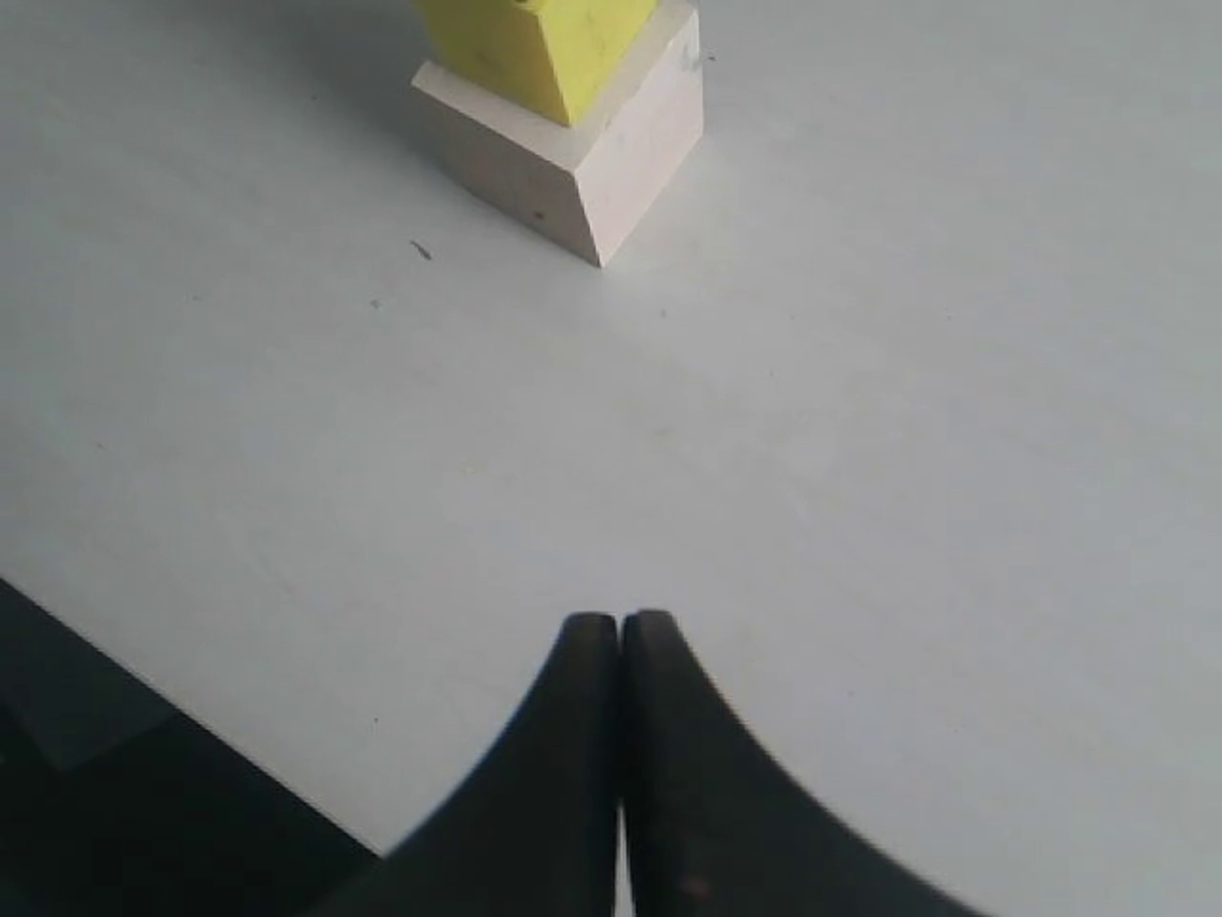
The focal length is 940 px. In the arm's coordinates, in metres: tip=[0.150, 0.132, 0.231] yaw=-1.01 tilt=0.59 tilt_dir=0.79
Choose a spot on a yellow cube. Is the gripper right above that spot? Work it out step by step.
Yellow cube: at (545, 56)
Going straight down, the gripper lands at: (699, 649)
Offset right in the picture ≈ -0.045 m
Offset up in the picture ≈ 0.189 m
Picture right, in the arm's axes = (cos(yaw), sin(yaw)) = (cos(-1.01), sin(-1.01)) = (0.532, -0.847)
Picture up, in the arm's axes = (-sin(yaw), cos(yaw)) = (0.847, 0.532)
Move = offset right × picture right + offset up × picture up = -0.045 × (0.532, -0.847) + 0.189 × (0.847, 0.532) = (0.136, 0.139) m
Goal = tip + move = (0.150, 0.132) + (0.136, 0.139) = (0.286, 0.271) m
Length of the move = √(0.136² + 0.139²) = 0.194 m
Lined up (within 0.02 m)? 0.194 ≥ 0.02, so no
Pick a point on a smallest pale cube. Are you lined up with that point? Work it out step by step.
Smallest pale cube: at (579, 182)
Going straight down, the gripper lands at: (699, 649)
Offset right in the picture ≈ -0.040 m
Offset up in the picture ≈ 0.167 m
Picture right, in the arm's axes = (cos(yaw), sin(yaw)) = (cos(-1.01), sin(-1.01)) = (0.532, -0.847)
Picture up, in the arm's axes = (-sin(yaw), cos(yaw)) = (0.847, 0.532)
Move = offset right × picture right + offset up × picture up = -0.040 × (0.532, -0.847) + 0.167 × (0.847, 0.532) = (0.120, 0.123) m
Goal = tip + move = (0.150, 0.132) + (0.120, 0.123) = (0.270, 0.255) m
Length of the move = √(0.120² + 0.123²) = 0.172 m
Lined up (within 0.02 m)? 0.172 ≥ 0.02, so no
